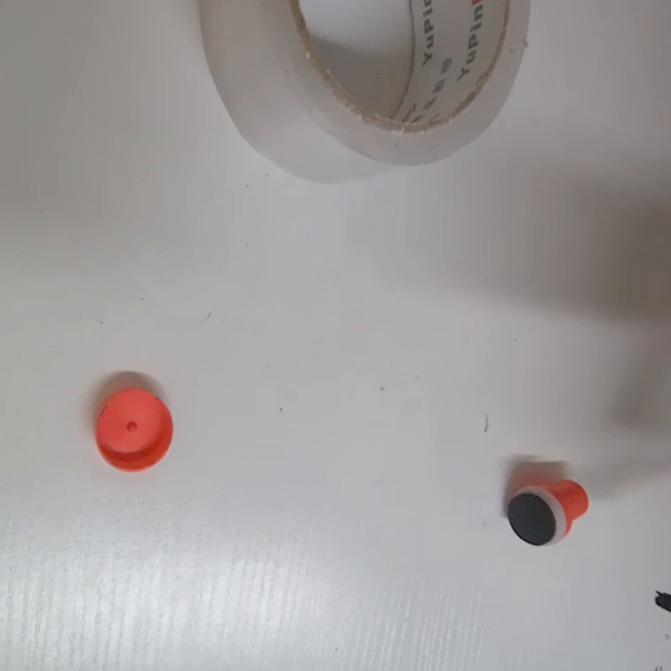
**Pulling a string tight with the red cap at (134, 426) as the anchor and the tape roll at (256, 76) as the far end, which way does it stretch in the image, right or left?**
right

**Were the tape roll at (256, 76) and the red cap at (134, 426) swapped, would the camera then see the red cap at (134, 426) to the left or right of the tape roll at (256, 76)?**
right

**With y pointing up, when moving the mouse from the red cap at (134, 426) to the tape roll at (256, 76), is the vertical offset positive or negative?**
positive

